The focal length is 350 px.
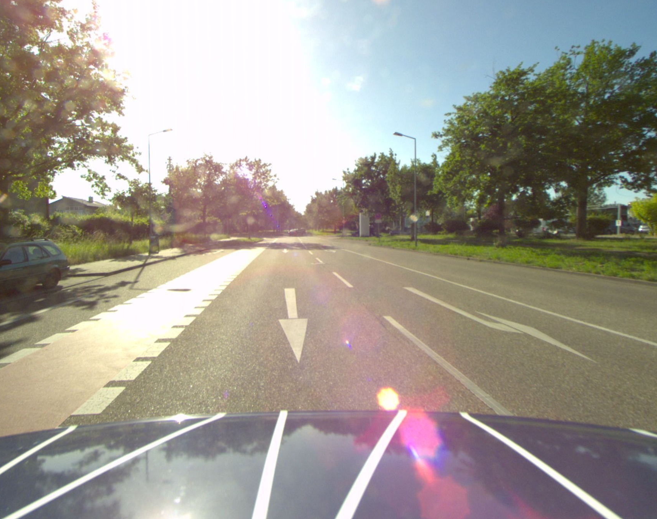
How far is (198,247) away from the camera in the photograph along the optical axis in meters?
29.2

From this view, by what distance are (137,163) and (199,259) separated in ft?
21.2

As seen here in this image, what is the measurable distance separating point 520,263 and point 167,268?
15.4 meters

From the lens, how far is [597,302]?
885 cm

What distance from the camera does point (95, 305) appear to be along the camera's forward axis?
783 centimetres

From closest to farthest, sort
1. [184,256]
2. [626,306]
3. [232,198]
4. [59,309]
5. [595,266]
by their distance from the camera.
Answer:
[59,309] → [626,306] → [595,266] → [184,256] → [232,198]

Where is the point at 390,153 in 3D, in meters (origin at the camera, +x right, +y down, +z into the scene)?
(6.71, -12.07, 40.39)

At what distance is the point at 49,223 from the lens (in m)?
26.7

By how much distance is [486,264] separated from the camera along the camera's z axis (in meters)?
17.3

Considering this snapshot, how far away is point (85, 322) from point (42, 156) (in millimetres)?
11495

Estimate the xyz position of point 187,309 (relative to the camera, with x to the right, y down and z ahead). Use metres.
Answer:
(-3.08, 1.07, 7.31)

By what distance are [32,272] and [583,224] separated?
31275 mm

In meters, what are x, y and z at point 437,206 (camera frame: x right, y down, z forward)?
(14.28, -7.27, 49.60)

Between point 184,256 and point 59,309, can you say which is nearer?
point 59,309

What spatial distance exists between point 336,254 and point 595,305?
14456 mm

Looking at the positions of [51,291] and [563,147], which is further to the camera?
[563,147]

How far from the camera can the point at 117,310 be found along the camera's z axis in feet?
23.6

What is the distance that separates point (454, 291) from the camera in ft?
31.8

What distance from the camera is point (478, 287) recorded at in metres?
10.5

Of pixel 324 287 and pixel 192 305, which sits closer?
pixel 192 305

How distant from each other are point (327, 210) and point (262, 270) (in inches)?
2513

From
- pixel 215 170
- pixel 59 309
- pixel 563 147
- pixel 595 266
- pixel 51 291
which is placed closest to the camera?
pixel 59 309

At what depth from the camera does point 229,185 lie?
4699 cm
